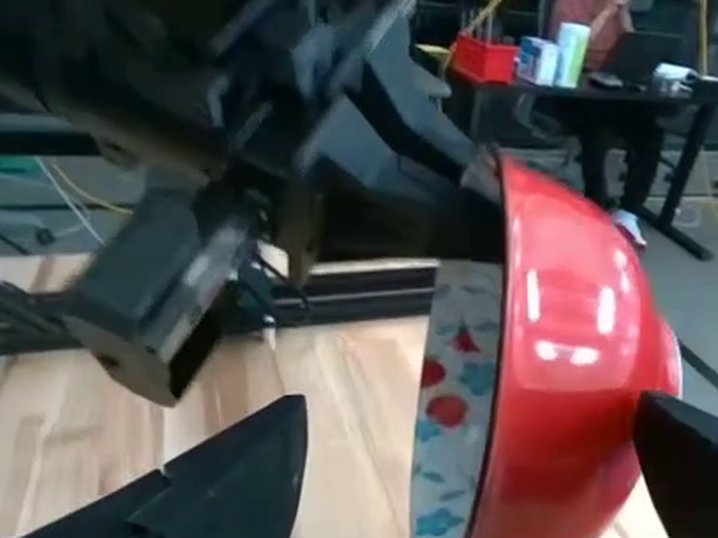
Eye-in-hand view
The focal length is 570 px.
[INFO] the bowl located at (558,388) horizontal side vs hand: Right.
